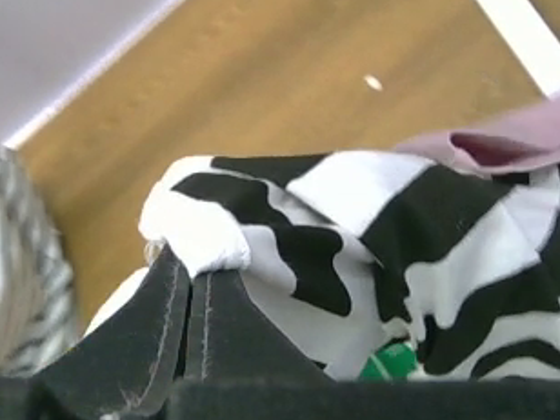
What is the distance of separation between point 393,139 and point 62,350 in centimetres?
36.0

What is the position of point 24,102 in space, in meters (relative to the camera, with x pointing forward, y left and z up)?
(0.759, 0.280, 0.117)

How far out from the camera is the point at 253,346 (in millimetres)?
91

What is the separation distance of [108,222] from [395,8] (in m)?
0.340

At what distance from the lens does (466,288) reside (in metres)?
0.215

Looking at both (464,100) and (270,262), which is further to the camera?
(464,100)

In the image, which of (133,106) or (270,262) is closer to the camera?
(270,262)

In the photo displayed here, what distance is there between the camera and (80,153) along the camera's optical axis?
2.425 ft

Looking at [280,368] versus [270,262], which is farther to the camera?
[270,262]

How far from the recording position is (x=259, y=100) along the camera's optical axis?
2.152ft

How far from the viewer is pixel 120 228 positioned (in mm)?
692

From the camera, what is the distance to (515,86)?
0.557 metres

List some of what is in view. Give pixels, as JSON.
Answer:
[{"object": "pinched cloth", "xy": [242, 220]}]

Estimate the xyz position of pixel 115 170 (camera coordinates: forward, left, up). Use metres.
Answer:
(0.714, 0.167, 0.041)

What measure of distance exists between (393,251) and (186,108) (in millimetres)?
523

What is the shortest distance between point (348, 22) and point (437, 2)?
3.11 inches

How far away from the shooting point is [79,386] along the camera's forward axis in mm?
76

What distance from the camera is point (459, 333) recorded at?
8.55 inches
